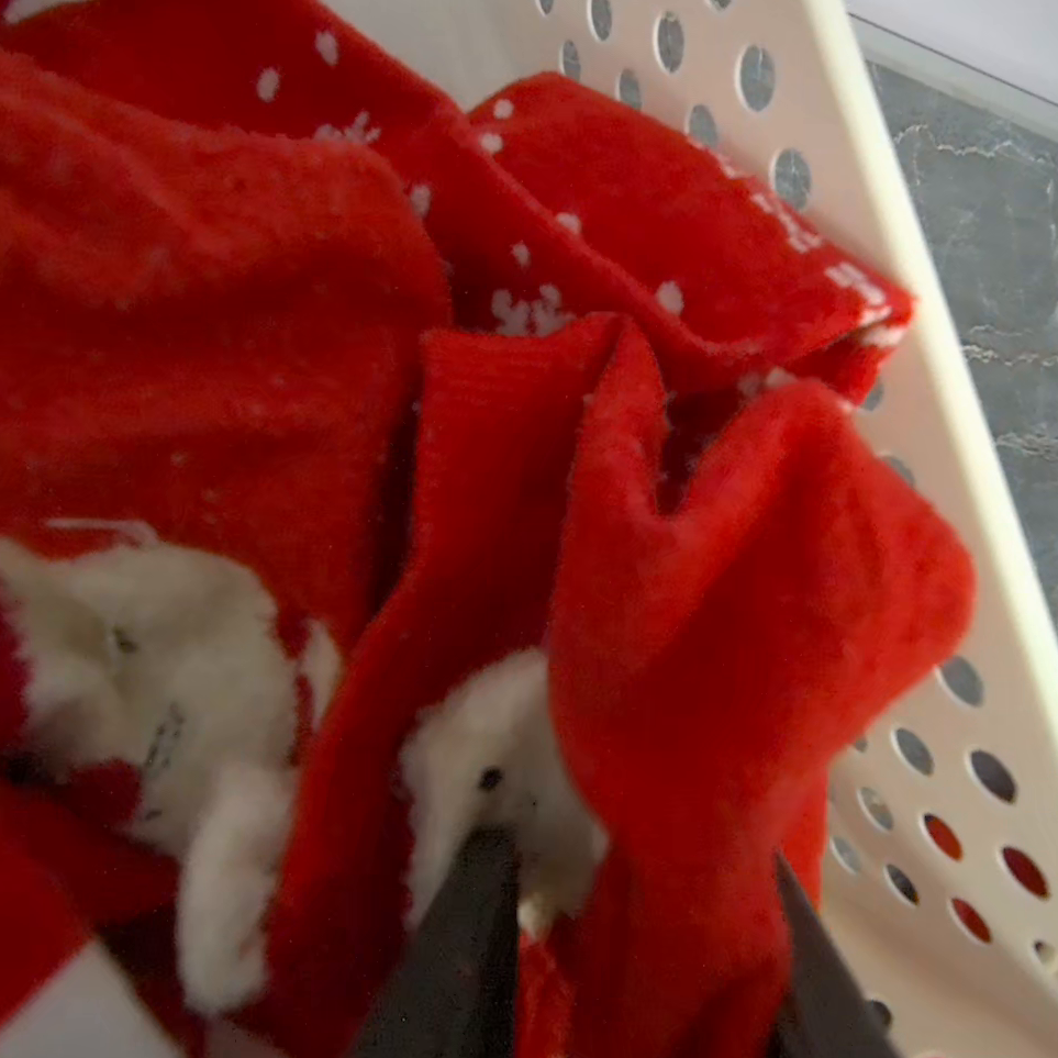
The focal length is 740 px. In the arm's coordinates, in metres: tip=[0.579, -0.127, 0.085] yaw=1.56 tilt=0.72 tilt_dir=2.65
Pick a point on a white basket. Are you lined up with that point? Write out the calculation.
White basket: pixel (1049, 1013)
Where the gripper would land if lowered vertically: (487, 761)
Error right in the image ≈ 0.073 m
Error up in the image ≈ -0.028 m
Image right, in the arm's axes = (cos(yaw), sin(yaw)) = (cos(1.56), sin(1.56)) = (0.011, 1.000)
Image up, in the arm's axes = (-sin(yaw), cos(yaw)) = (-1.000, 0.011)
Move = error right * image right + error up * image up = 0.073 * (0.011, 1.000) + (-0.028) * (-1.000, 0.011) = (0.029, 0.073) m
Goal = tip + move = (0.579, -0.127) + (0.029, 0.073) = (0.608, -0.054) m
Length of the move = sqrt(0.029^2 + 0.073^2) = 0.079 m
Lined up (within 0.02 m)? 0.079 >= 0.02, so no
